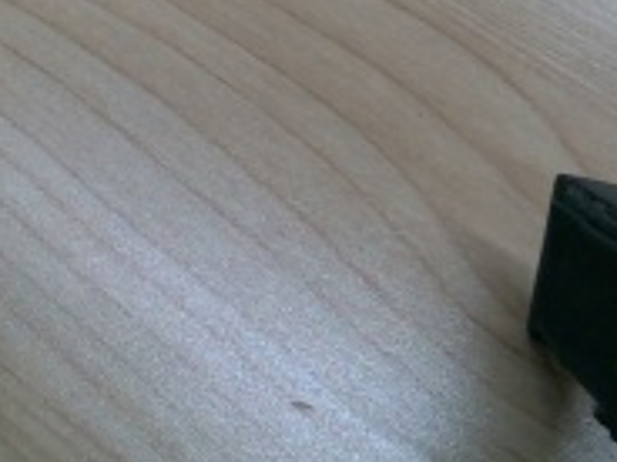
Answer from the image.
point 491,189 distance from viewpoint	11.9 cm
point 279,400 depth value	10.0 cm
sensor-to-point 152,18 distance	12.2 cm
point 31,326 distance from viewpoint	9.8 cm
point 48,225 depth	10.4 cm
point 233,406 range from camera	9.9 cm
